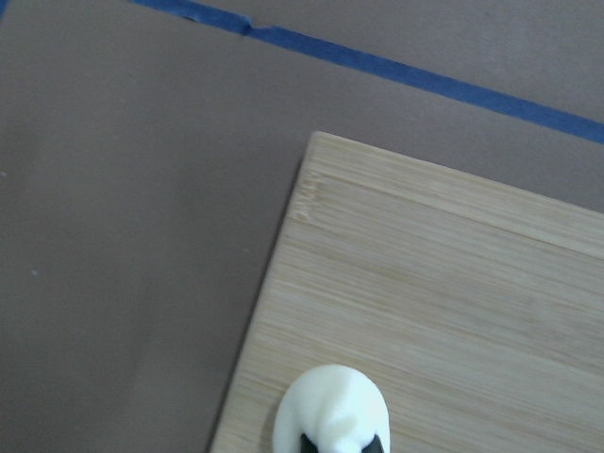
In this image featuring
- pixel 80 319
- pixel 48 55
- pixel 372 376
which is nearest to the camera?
pixel 372 376

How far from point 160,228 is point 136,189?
23 mm

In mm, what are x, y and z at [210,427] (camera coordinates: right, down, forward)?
(-40, 88, 188)

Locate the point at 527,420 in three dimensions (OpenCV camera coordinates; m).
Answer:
(0.088, 0.077, 0.171)

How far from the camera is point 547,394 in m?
0.17

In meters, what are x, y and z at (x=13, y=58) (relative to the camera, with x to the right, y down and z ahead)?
(-0.146, -0.084, 0.219)

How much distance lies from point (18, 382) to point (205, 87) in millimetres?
160

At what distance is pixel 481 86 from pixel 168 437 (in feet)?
0.71

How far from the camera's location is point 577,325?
0.583 feet

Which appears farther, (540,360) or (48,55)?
(48,55)

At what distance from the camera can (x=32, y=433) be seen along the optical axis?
0.19 meters

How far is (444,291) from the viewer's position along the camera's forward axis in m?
0.18

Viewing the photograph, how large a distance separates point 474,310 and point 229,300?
0.345ft

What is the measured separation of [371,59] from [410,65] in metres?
0.02

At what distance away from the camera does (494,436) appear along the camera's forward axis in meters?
0.17

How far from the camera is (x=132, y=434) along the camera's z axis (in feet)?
0.62

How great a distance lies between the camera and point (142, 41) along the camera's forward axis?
21.9 centimetres

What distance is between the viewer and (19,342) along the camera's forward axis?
0.644ft

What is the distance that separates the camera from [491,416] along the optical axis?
172 millimetres

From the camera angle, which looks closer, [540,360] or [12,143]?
[540,360]

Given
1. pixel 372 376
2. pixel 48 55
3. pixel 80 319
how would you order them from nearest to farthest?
pixel 372 376 → pixel 80 319 → pixel 48 55

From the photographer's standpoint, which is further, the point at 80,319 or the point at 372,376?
the point at 80,319

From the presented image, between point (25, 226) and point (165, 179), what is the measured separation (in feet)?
0.23
